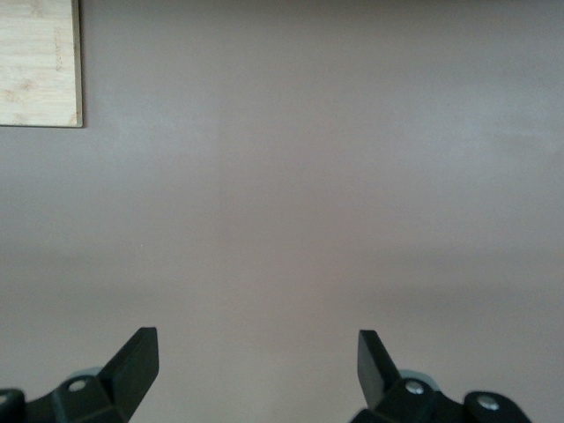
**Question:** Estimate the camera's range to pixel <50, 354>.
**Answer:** The camera sees pixel <50, 354> at a depth of 0.635 metres.

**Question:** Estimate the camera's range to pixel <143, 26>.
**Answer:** The camera sees pixel <143, 26> at a depth of 0.563 metres.

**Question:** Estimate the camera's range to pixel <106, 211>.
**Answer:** The camera sees pixel <106, 211> at a depth of 0.601 metres.

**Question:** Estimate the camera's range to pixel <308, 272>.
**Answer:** The camera sees pixel <308, 272> at a depth of 0.609 metres.

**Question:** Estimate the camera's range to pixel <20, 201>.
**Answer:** The camera sees pixel <20, 201> at a depth of 0.601 metres.

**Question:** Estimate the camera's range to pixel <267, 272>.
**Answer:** The camera sees pixel <267, 272> at a depth of 0.610 metres.

